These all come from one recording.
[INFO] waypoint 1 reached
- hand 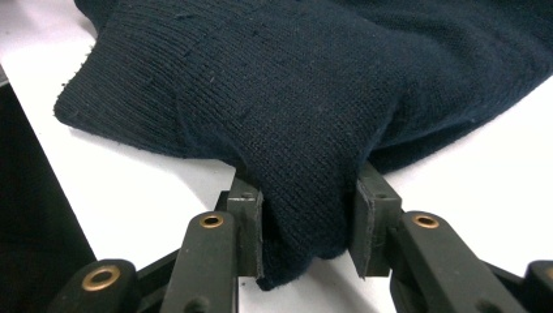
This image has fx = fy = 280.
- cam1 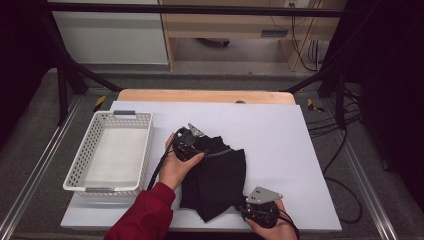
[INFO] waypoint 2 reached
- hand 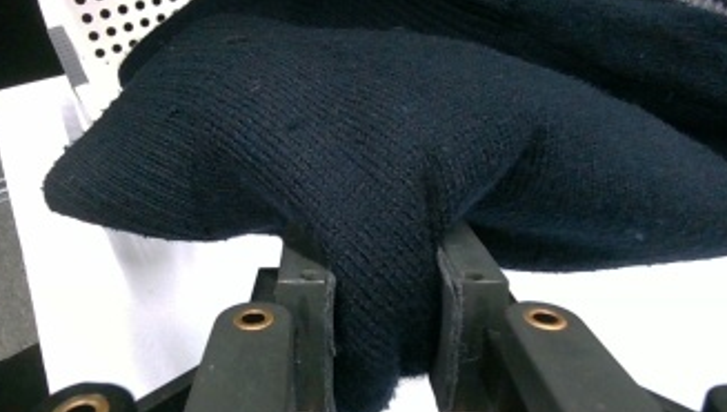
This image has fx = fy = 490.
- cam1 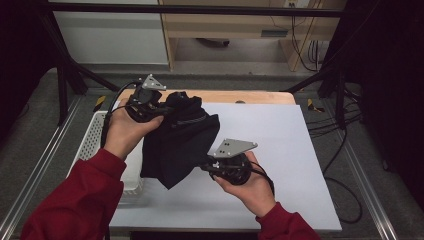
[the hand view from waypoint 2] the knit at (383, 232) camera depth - 3.2 in
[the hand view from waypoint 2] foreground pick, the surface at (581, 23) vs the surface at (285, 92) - The surface at (285, 92)
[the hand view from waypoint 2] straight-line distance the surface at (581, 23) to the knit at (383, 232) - 3.7 in
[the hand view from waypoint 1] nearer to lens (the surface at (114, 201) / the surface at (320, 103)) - The surface at (320, 103)
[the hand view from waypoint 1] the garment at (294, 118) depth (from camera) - 3.2 in
